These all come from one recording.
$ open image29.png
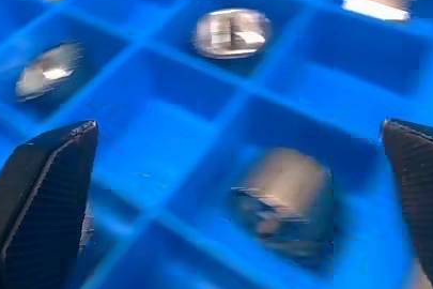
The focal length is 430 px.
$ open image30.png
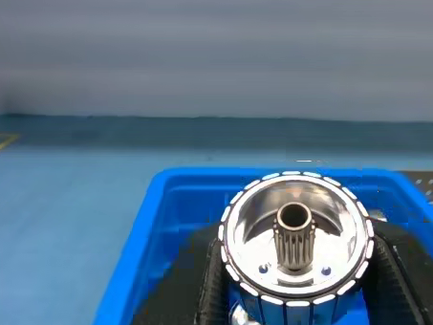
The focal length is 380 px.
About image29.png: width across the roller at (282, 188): 3.4 centimetres
